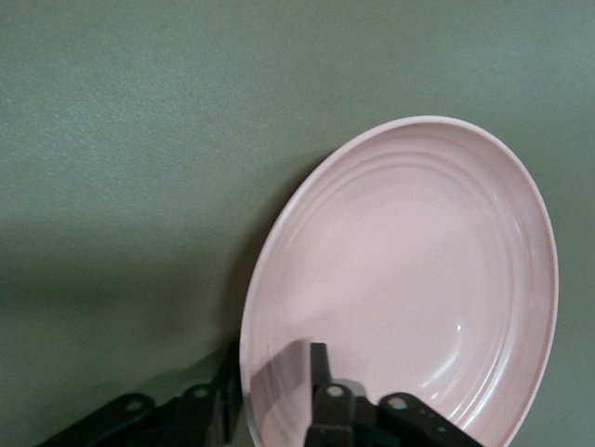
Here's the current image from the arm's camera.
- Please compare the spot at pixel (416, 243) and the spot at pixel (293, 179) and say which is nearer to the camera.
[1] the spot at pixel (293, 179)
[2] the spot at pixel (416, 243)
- [1]
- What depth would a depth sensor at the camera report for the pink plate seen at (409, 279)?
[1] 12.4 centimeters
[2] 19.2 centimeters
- [2]
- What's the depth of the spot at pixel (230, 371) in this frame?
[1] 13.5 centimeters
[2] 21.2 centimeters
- [1]
